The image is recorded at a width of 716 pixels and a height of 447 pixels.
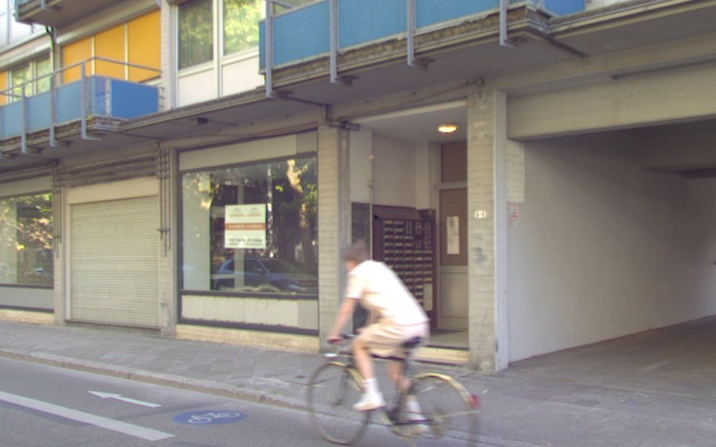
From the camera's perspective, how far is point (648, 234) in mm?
13308

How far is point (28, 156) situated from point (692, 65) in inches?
487

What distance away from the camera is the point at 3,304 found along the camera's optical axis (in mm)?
17812

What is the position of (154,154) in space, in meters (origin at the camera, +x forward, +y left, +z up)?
(13.81, 3.79, 1.27)

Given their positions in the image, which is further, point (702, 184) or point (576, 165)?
point (702, 184)

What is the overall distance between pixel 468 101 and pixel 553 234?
2.27 metres

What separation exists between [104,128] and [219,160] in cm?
202

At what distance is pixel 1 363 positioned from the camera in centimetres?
1183

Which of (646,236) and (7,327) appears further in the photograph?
(7,327)

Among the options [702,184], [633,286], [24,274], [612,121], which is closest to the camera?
[612,121]

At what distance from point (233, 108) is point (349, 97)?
1.79 metres

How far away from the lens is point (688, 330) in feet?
44.0

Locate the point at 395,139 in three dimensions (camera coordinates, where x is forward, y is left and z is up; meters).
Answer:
(12.22, -0.60, 1.32)

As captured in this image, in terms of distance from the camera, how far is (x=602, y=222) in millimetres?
11787

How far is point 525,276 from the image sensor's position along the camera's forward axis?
386 inches

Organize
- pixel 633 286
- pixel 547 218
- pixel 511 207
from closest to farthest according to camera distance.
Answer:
pixel 511 207
pixel 547 218
pixel 633 286

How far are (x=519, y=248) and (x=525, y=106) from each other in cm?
174

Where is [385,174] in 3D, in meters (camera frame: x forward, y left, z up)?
(12.02, -0.43, 0.77)

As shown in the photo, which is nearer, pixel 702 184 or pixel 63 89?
pixel 63 89

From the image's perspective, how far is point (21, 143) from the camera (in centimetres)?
1401

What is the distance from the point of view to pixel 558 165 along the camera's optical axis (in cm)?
1071

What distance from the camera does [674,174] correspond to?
569 inches

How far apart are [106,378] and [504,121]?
20.6 ft
